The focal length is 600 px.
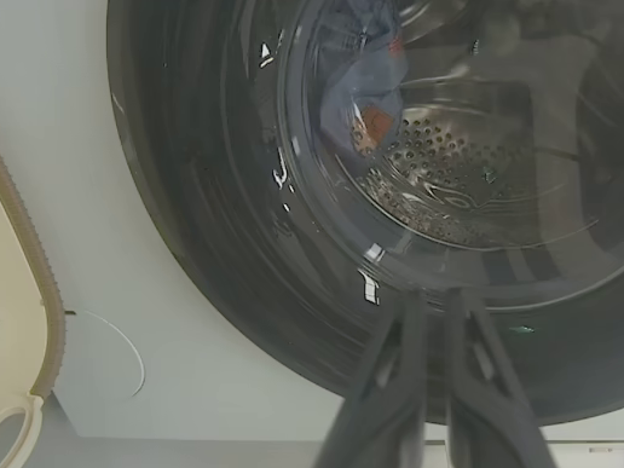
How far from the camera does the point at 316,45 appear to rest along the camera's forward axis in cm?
40.3

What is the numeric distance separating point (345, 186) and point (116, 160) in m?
0.160

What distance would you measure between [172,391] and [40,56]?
28.9 cm

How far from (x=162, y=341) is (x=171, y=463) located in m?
0.347

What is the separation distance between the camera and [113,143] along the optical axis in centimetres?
44.0

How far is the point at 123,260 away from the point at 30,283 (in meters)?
0.065

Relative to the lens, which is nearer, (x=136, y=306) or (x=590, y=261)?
(x=590, y=261)

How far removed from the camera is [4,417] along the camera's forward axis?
423mm

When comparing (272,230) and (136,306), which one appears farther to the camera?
(136,306)

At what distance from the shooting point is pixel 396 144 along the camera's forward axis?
436 millimetres

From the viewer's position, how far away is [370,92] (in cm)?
42.2

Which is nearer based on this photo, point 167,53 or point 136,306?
point 167,53

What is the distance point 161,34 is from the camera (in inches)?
14.11

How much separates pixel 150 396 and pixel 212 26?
342mm

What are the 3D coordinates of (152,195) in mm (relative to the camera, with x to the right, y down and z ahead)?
(-99, -25, 407)

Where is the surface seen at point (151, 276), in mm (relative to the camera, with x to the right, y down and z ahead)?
(-119, 32, 491)

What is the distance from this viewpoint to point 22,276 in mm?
445

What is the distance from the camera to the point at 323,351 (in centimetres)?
42.9

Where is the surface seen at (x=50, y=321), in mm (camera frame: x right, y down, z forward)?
(-174, 59, 451)

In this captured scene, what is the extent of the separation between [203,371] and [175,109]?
24.5 cm

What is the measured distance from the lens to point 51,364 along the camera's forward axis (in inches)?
17.42
